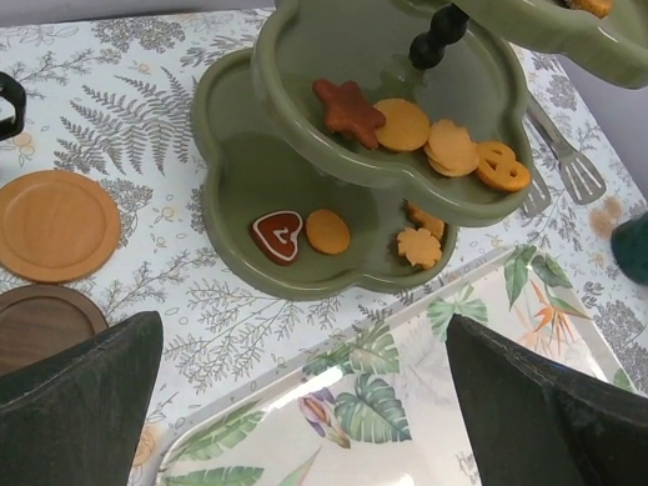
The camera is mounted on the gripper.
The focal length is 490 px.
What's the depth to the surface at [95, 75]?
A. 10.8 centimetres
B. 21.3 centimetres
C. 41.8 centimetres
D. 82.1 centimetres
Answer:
C.
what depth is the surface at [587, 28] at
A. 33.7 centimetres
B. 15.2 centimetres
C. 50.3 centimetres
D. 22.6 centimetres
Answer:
D.
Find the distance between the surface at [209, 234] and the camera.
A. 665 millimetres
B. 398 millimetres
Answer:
B.
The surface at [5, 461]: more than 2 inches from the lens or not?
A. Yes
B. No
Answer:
A.
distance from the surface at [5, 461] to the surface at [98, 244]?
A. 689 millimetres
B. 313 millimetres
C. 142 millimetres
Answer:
B.
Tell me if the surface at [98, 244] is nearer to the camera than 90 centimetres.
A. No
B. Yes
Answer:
B.
